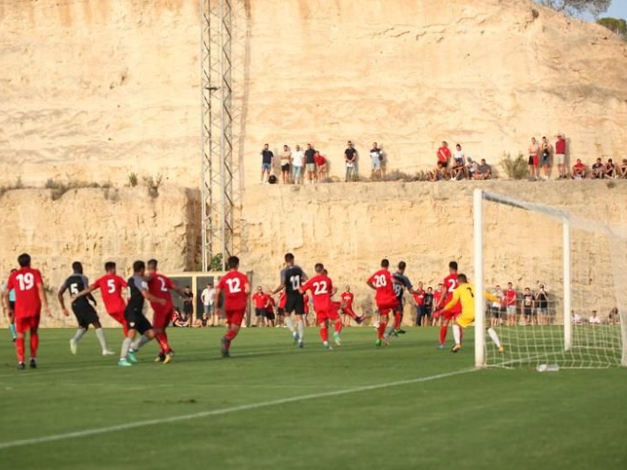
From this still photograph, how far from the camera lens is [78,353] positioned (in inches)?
1043

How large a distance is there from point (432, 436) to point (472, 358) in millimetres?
12384

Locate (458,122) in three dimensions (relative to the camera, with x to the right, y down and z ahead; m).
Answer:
(6.58, -5.12, 56.99)

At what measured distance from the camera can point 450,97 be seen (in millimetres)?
57657

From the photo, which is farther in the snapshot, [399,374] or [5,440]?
[399,374]

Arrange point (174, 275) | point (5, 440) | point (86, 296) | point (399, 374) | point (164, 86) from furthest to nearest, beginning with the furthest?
point (164, 86), point (174, 275), point (86, 296), point (399, 374), point (5, 440)

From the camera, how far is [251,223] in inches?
2123

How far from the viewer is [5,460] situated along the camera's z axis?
9402 mm

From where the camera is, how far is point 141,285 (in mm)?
22423

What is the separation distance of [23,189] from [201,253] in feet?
28.0

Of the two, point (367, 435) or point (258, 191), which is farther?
point (258, 191)

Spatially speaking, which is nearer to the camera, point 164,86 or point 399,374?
point 399,374

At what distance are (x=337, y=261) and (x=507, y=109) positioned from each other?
1124cm

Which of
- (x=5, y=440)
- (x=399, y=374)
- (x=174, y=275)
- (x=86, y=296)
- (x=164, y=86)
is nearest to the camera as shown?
(x=5, y=440)

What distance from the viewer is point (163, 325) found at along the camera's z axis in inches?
889

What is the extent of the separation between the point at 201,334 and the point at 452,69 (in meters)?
25.5

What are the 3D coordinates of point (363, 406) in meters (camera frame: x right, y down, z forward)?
(0.54, 1.85, 13.43)

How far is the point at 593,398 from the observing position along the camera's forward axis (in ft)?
46.6

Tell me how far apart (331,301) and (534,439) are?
18247 mm

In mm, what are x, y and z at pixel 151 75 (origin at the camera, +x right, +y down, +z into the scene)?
(-7835, -7729, 60358)

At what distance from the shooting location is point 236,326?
2410 centimetres

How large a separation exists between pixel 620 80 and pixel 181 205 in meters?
20.8

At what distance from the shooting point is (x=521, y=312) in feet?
149
